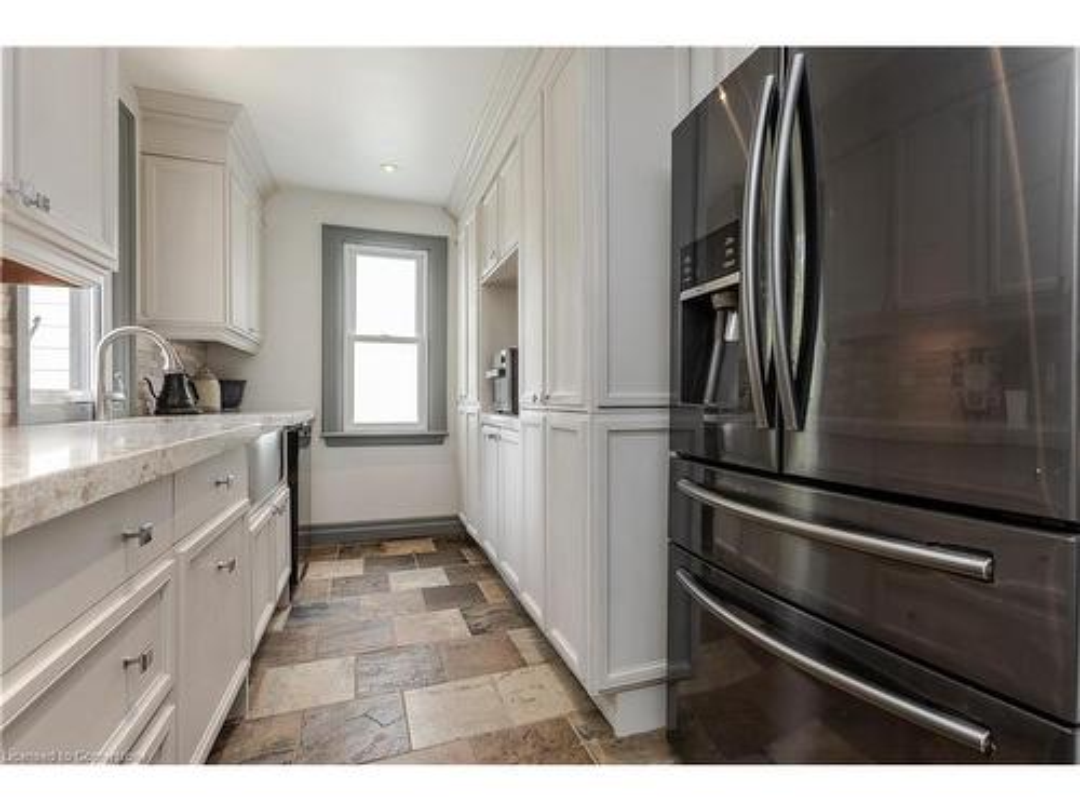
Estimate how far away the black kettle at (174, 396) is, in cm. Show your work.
Opposite edges: (147, 393), (196, 393)
True span ≈ 21.6 cm
Span in the image = 196 − 147 = 49 px
Focal length ≈ 500 px
Distance from the camera = focal length × true span ÷ span in the image = 500 × 21.6 ÷ 49 = 220.4 cm
